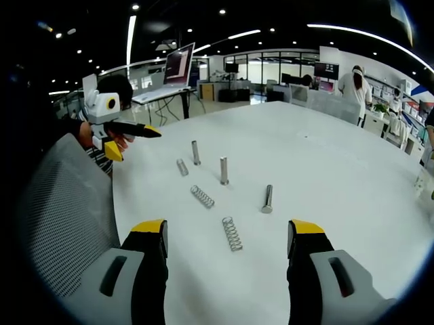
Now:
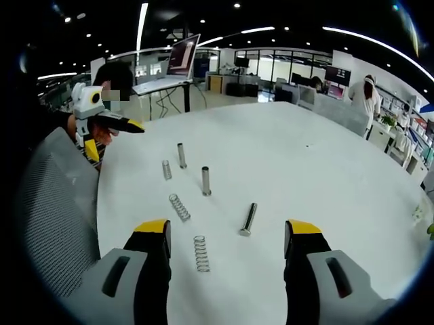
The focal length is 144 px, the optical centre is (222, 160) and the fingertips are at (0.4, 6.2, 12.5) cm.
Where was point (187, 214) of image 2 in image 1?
[211, 201]
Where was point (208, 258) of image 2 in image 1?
[238, 237]
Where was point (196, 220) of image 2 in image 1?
[219, 205]
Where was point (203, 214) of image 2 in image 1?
[225, 200]
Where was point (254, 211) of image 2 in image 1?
[271, 191]
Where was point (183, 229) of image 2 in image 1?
[208, 215]
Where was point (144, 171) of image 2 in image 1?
[160, 171]
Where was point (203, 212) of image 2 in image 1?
[225, 198]
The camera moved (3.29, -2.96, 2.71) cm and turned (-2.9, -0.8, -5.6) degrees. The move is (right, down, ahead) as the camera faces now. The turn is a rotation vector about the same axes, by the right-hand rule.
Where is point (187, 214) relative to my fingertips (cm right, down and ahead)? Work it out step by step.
Match in image 1: (211, 201)
Lens distortion: too large to triangulate
Estimated depth ~ 21.0 cm
Right of the camera ~ -5.5 cm
Down from the camera ~ 8.6 cm
From the fingertips = (right, down, depth) - fingertips = (-5.5, 8.6, 21.0) - (0.4, 6.2, 12.5) = (-5.9, 2.4, 8.5) cm
Is that point where the fingertips would close? no
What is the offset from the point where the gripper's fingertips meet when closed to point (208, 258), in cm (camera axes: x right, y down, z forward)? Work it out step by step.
Match in image 1: (238, 237)
Lens distortion: too large to triangulate
Estimated depth ~ 15.5 cm
Right of the camera ~ -1.8 cm
Down from the camera ~ 12.9 cm
From the fingertips = (right, down, depth) - fingertips = (-1.8, 12.9, 15.5) - (0.4, 6.2, 12.5) = (-2.2, 6.7, 3.0) cm
Is that point where the fingertips would close? no
